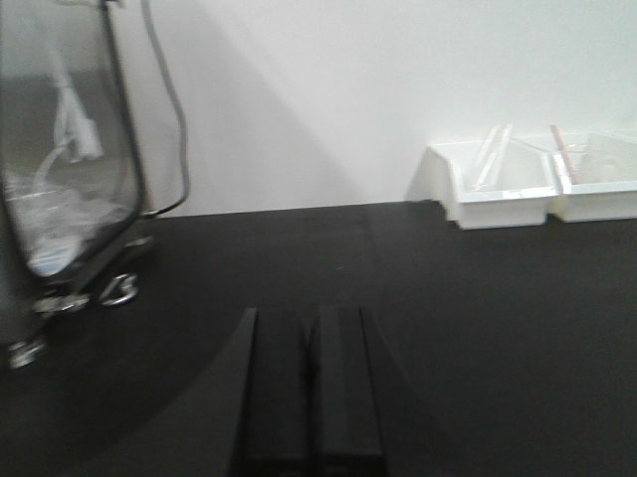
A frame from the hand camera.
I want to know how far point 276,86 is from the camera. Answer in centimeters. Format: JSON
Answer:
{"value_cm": 94}
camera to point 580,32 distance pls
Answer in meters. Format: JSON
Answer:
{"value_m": 0.89}
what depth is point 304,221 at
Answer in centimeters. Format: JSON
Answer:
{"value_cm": 92}
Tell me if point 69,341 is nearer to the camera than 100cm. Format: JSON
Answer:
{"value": true}
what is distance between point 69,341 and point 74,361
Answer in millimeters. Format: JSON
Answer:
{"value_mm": 48}
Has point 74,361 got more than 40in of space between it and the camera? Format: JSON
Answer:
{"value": false}
